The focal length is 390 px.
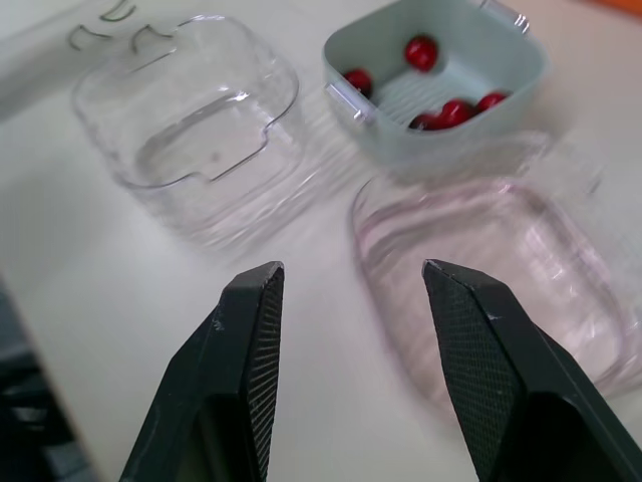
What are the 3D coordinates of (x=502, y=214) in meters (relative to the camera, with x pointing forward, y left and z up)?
(0.292, -0.134, 0.021)

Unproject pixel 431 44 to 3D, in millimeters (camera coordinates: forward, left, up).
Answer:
(371, -104, 188)

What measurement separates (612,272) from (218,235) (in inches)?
11.21

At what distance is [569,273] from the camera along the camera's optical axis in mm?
266

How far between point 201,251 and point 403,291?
0.515 feet

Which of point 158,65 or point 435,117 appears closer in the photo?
point 435,117

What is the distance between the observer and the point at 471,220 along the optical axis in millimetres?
291

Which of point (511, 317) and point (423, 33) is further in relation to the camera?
point (423, 33)

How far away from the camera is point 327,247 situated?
295 millimetres

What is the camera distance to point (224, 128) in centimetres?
36.6

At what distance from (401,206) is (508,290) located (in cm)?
23.3

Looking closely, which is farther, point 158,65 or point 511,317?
point 158,65

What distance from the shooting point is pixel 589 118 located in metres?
0.321

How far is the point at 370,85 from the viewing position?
35.6 cm

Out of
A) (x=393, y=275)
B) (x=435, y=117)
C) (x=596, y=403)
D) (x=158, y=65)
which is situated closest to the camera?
(x=596, y=403)

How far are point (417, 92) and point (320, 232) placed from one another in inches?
6.61

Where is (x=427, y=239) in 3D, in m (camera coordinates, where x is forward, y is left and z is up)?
(0.288, -0.077, 0.002)

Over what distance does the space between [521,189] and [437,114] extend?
0.314 ft

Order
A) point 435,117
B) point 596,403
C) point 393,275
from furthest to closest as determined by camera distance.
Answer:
point 435,117
point 393,275
point 596,403

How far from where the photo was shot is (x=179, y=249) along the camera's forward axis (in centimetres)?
30.7

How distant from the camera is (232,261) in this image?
0.298 metres

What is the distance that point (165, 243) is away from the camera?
12.22 inches

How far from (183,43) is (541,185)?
0.382 m
